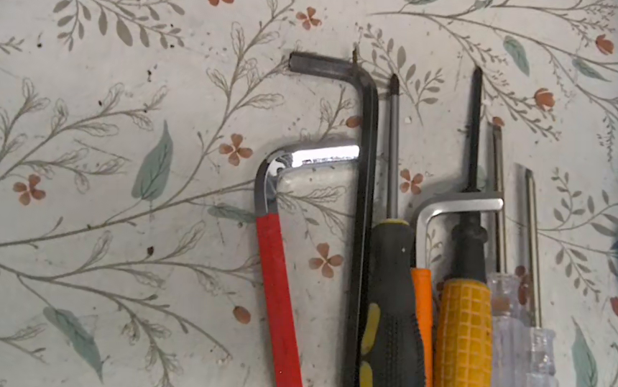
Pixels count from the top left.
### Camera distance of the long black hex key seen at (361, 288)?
8.1 in

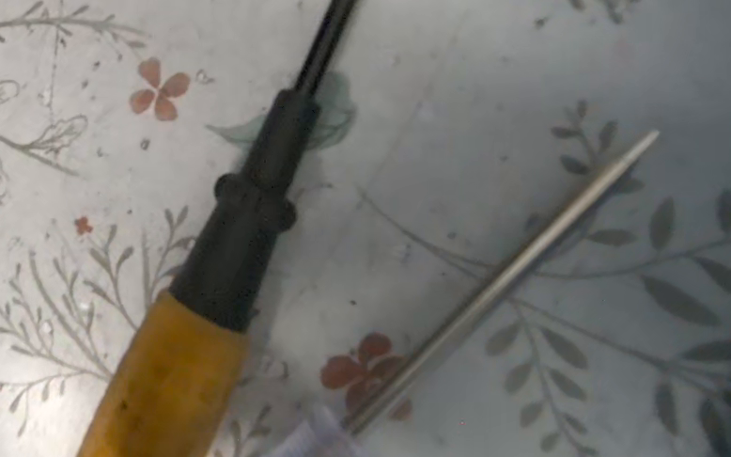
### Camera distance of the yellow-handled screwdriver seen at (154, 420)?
4.3 in

